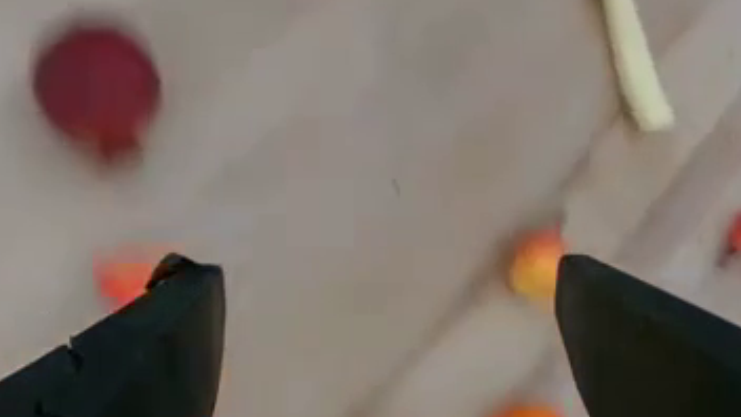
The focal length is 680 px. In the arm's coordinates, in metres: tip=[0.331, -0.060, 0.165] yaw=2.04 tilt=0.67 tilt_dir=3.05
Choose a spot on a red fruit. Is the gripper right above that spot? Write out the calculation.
Red fruit: pixel (97, 81)
Spot straight below the gripper: (185, 293)
Error right in the picture ≈ -0.039 m
Error up in the picture ≈ 0.068 m
Picture right, in the arm's axes = (cos(yaw), sin(yaw)) = (cos(2.04), sin(2.04)) = (-0.452, 0.892)
Picture up, in the arm's axes = (-sin(yaw), cos(yaw)) = (-0.892, -0.452)
Move = error right × picture right + error up × picture up = -0.039 × (-0.452, 0.892) + 0.068 × (-0.892, -0.452) = (-0.043, -0.066) m
New position = tip + move = (0.331, -0.060) + (-0.043, -0.066) = (0.288, -0.126) m
Length of the move = √((-0.043)² + (-0.066)²) = 0.079 m
Lined up (within 0.02 m)? 0.079 ≥ 0.02, so no
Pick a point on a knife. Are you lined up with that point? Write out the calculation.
Knife: pixel (636, 68)
Spot straight below the gripper: (185, 293)
Error right in the picture ≈ 0.222 m
Error up in the picture ≈ 0.113 m
Picture right, in the arm's axes = (cos(yaw), sin(yaw)) = (cos(2.04), sin(2.04)) = (-0.452, 0.892)
Picture up, in the arm's axes = (-sin(yaw), cos(yaw)) = (-0.892, -0.452)
Move = error right × picture right + error up × picture up = 0.222 × (-0.452, 0.892) + 0.113 × (-0.892, -0.452) = (-0.201, 0.147) m
New position = tip + move = (0.331, -0.060) + (-0.201, 0.147) = (0.130, 0.087) m
Length of the move = √((-0.201)² + 0.147²) = 0.249 m
Lined up (within 0.02 m)? 0.249 ≥ 0.02, so no
